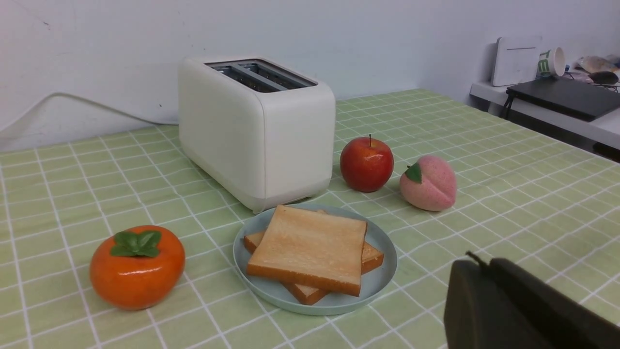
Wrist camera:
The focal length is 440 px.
Q1. In terms of distance to the camera, which is greater: pixel (115, 311) or pixel (166, 80)? Tell me briefly.
A1. Pixel (166, 80), by depth.

Q2. Relative to pixel (116, 149), how far back does pixel (393, 39) sit (inches)? Tell me briefly.
A2. By about 14.4 inches.

Q3. Please tell me the depth of pixel (489, 118) as seen from the camera. I need it in inches. Answer in a sentence.
A3. It's roughly 41.0 inches from the lens.

Q4. How far does the camera sit from pixel (454, 289) (inches)? Tell me briefly.
A4. Around 4.4 inches.

Q5. At what distance from the camera does pixel (563, 220) appear (inches)? Tell me briefly.
A5. 25.2 inches.

